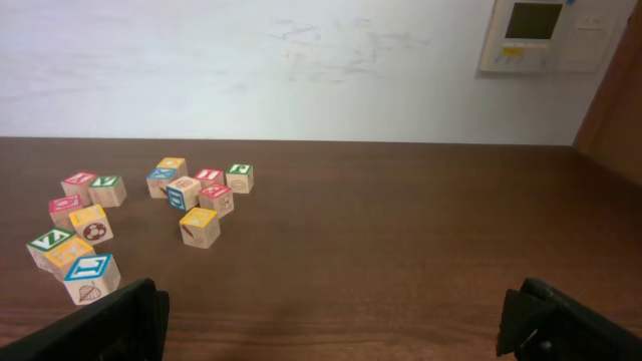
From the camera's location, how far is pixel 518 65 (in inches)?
22.78

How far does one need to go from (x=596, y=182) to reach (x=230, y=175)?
1.946ft

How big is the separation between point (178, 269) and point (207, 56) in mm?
376

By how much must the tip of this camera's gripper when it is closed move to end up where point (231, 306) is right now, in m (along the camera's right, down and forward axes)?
(-0.078, 0.080, 0.199)

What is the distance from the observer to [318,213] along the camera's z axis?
0.427 meters

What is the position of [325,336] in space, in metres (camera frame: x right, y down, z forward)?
(0.006, 0.131, 0.272)

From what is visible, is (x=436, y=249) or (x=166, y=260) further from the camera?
(x=436, y=249)

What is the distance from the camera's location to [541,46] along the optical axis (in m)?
0.564

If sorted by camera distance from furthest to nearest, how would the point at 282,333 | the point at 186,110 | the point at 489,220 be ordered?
the point at 186,110
the point at 489,220
the point at 282,333

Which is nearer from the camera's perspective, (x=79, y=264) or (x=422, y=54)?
(x=79, y=264)

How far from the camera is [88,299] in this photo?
287 mm

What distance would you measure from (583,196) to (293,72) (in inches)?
19.85

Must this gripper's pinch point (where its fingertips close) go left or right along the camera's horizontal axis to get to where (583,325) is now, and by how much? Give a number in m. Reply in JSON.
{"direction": "right", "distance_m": 0.056}

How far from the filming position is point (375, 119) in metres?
0.625

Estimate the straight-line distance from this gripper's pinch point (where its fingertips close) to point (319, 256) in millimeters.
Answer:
266

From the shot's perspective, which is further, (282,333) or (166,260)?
(166,260)

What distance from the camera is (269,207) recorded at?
435mm

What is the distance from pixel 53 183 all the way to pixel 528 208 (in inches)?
26.89

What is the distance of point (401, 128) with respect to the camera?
0.637 meters

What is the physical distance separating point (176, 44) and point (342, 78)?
0.288 m

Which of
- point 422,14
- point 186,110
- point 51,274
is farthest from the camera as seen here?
point 186,110

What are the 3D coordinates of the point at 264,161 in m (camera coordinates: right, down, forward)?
(-0.091, -0.030, 0.551)

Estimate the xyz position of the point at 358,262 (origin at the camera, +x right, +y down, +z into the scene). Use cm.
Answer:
(4.4, 8.9, 35.1)

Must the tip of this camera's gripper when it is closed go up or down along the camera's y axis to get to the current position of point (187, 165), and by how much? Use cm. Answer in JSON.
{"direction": "up", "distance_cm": 5.7}

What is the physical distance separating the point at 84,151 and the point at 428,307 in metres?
0.594

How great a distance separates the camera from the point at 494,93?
0.611 metres

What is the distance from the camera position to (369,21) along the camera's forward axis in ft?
1.768
